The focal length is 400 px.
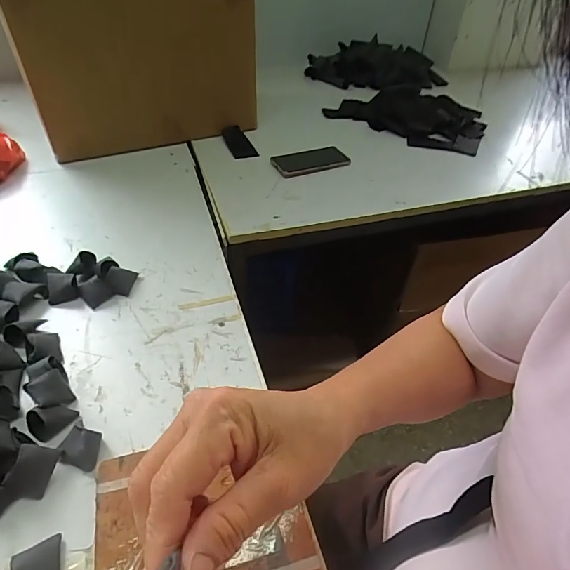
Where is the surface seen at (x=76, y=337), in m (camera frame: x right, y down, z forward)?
(-0.268, 0.067, 0.517)

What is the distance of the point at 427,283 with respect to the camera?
1.00 meters

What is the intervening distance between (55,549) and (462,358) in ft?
1.24

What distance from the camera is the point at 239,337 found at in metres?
0.53

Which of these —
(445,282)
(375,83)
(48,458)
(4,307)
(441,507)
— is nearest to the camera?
(441,507)

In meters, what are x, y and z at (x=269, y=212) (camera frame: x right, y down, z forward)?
(-0.027, -0.132, 0.730)

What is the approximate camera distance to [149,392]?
0.46m

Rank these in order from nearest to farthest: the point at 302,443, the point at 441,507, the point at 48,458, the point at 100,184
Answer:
1. the point at 302,443
2. the point at 441,507
3. the point at 48,458
4. the point at 100,184

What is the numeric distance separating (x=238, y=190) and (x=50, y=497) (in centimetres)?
56.4

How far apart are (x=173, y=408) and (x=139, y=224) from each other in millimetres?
360

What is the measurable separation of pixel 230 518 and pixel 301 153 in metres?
0.82

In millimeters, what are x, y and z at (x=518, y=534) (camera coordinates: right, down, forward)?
(147, 157, 254)

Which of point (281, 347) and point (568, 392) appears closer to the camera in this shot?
point (568, 392)

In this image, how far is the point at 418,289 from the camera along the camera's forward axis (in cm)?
101.1

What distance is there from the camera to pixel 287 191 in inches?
30.74

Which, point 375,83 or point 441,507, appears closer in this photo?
point 441,507

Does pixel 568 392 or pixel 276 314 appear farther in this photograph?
pixel 276 314

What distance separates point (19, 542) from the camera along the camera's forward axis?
1.154 feet

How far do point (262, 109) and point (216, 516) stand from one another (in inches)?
42.96

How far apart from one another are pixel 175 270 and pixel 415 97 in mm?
971

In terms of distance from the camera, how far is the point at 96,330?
0.53 metres

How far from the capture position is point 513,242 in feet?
3.18

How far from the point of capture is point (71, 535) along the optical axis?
1.175ft
